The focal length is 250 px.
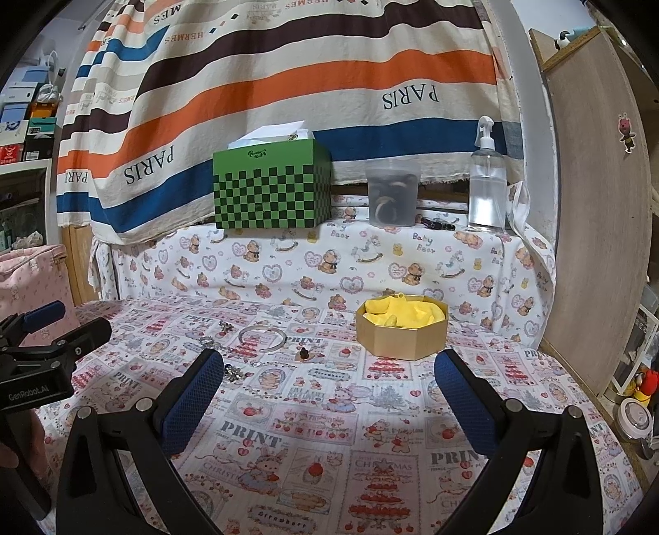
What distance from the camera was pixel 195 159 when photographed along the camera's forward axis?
39.0 centimetres

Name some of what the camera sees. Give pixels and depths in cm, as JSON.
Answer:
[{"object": "green checkered box", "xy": [271, 185], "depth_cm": 35.3}, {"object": "translucent tub", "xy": [391, 198], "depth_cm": 37.0}, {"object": "octagonal gold box", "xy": [401, 333], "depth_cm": 27.1}, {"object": "striped cloth", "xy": [288, 82], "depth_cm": 37.7}, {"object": "spray bottle", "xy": [488, 180], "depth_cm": 35.1}]

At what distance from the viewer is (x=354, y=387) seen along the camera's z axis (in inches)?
9.44

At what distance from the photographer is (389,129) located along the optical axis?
407mm

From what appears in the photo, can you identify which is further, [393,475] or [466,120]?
[466,120]

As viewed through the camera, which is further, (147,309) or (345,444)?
(147,309)

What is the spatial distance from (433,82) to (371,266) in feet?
1.166

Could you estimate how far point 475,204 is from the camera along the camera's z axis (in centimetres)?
38.0

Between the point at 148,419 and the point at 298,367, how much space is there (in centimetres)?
22.8

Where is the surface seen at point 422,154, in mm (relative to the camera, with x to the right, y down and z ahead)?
(163, -217, 387)

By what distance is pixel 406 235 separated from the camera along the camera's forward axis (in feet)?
1.183

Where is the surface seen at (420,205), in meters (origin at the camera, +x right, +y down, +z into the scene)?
(0.175, -0.139, 0.452)

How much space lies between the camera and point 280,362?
0.282 meters

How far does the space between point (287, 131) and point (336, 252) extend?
0.708 feet

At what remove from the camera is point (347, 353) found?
0.300 meters

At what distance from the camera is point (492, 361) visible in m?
0.266

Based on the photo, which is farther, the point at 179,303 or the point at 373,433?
the point at 179,303

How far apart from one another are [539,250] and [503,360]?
19.0 centimetres
